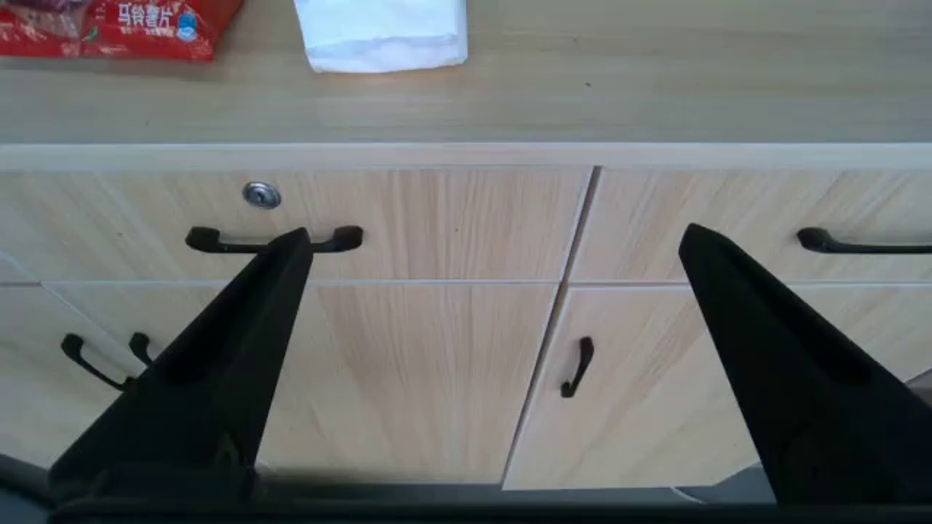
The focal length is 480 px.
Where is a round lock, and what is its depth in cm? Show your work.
Pixel: (261, 195)
Edge pixels: (242, 195), (280, 195)
Apparent size = 280 - 242 = 38 px
Physical size ≈ 2.6 cm
Distance = focal length · physical size / apparent size = 480 · 2.6 / 38 = 32.8 cm
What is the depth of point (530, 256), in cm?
41.7
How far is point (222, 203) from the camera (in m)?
0.338
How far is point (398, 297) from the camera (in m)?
0.462
